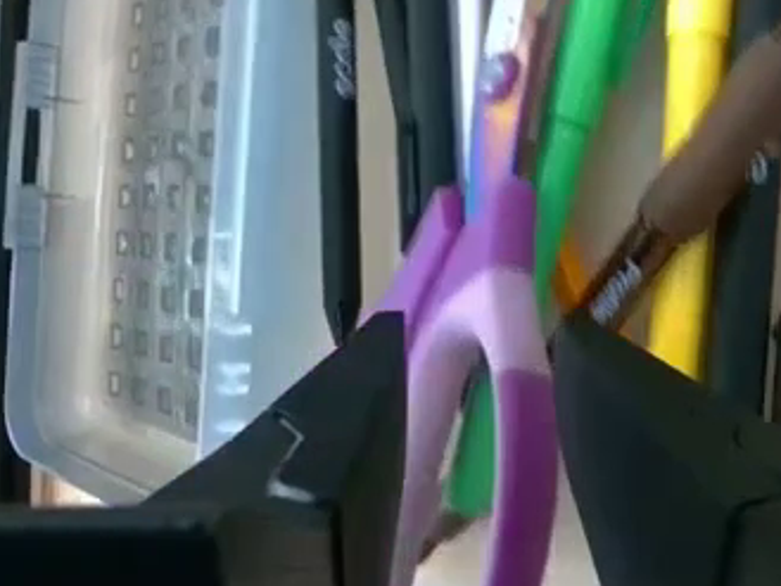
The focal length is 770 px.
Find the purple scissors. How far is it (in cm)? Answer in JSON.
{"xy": [475, 347], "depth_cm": 12.4}
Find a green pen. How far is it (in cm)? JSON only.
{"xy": [594, 39], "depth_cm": 14.4}
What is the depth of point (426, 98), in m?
0.158
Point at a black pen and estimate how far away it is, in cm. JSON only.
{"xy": [338, 86], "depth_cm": 18.5}
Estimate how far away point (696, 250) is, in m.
0.131
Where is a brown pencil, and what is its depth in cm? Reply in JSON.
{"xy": [701, 181], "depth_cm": 12.6}
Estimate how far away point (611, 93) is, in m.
0.158
